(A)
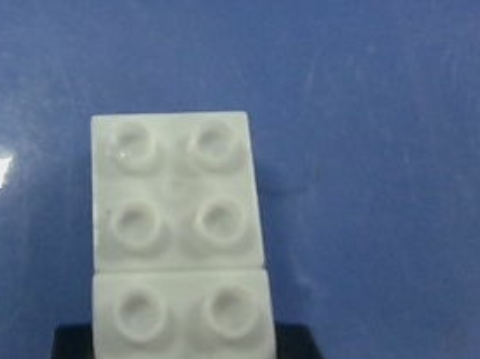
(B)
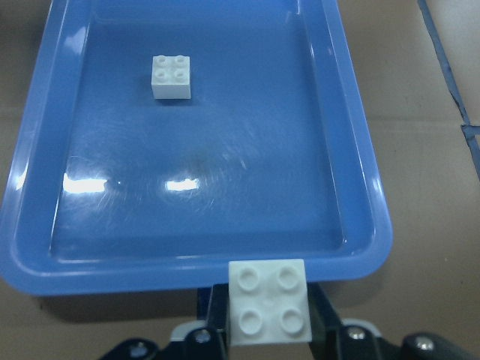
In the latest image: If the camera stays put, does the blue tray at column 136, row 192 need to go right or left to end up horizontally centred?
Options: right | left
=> right
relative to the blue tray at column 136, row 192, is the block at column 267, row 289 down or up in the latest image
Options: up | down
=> down
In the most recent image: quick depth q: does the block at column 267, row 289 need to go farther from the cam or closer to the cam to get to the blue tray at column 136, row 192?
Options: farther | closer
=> farther
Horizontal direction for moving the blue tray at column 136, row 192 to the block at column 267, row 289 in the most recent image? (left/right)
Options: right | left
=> right
